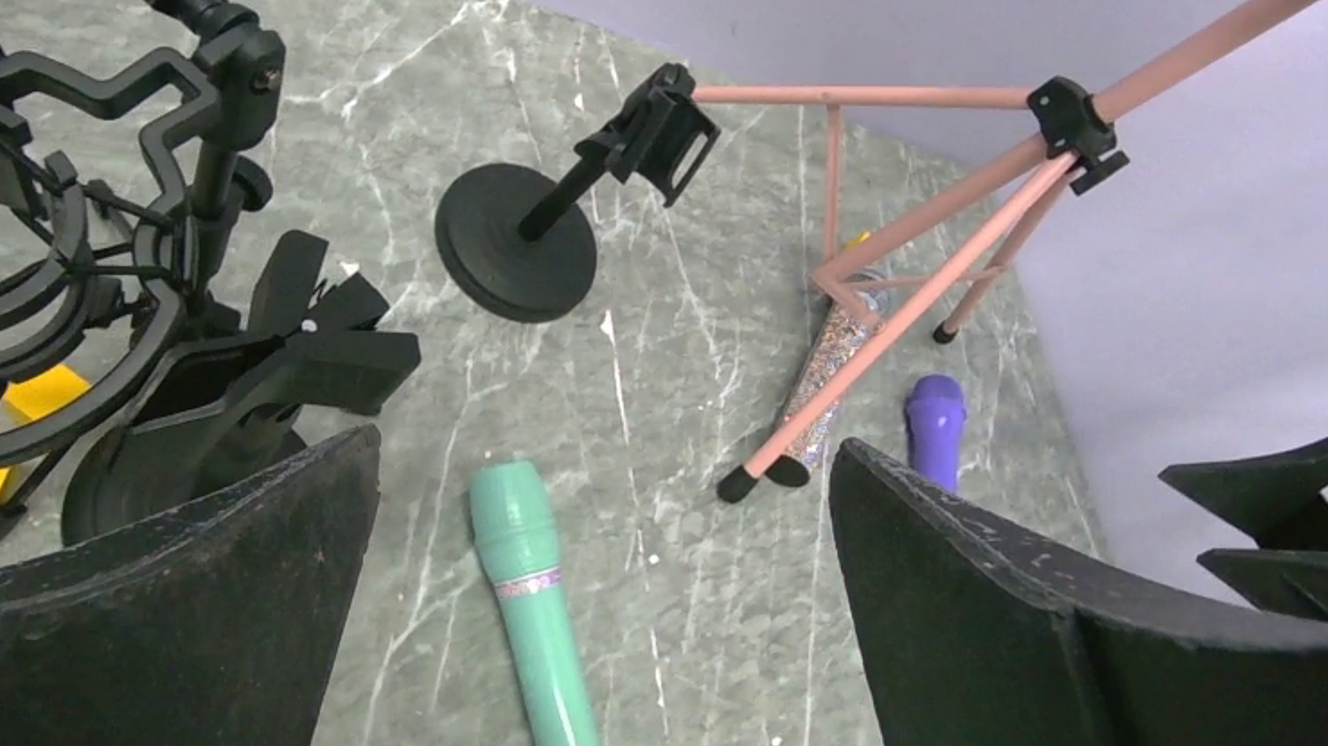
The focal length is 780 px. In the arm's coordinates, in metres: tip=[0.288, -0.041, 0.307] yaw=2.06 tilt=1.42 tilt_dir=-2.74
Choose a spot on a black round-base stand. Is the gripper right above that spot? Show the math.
Black round-base stand: at (527, 277)
Going straight down, the gripper lands at: (288, 642)
Offset right in the image ≈ 0.094 m
Offset up in the image ≈ 0.232 m
Image right, in the arm's axes = (cos(yaw), sin(yaw)) = (cos(2.06), sin(2.06)) = (-0.470, 0.883)
Image up, in the arm's axes = (-sin(yaw), cos(yaw)) = (-0.883, -0.470)
Move = offset right · image right + offset up · image up = 0.094 · (-0.470, 0.883) + 0.232 · (-0.883, -0.470) = (-0.249, -0.026) m
New position = tip + move = (0.288, -0.041) + (-0.249, -0.026) = (0.039, -0.067) m
Distance to move = √((-0.249)² + (-0.026)²) = 0.250 m
Lined up (within 0.02 m)? 0.250 ≥ 0.02, so no
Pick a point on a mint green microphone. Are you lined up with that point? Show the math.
Mint green microphone: at (516, 547)
Going straight down, the gripper lands at: (288, 642)
Offset right in the image ≈ 0.096 m
Offset up in the image ≈ 0.052 m
Image right, in the arm's axes = (cos(yaw), sin(yaw)) = (cos(2.06), sin(2.06)) = (-0.470, 0.883)
Image up, in the arm's axes = (-sin(yaw), cos(yaw)) = (-0.883, -0.470)
Move = offset right · image right + offset up · image up = 0.096 · (-0.470, 0.883) + 0.052 · (-0.883, -0.470) = (-0.091, 0.060) m
New position = tip + move = (0.288, -0.041) + (-0.091, 0.060) = (0.197, 0.019) m
Distance to move = √((-0.091)² + 0.060²) = 0.109 m
Lined up (within 0.02 m)? 0.109 ≥ 0.02, so no
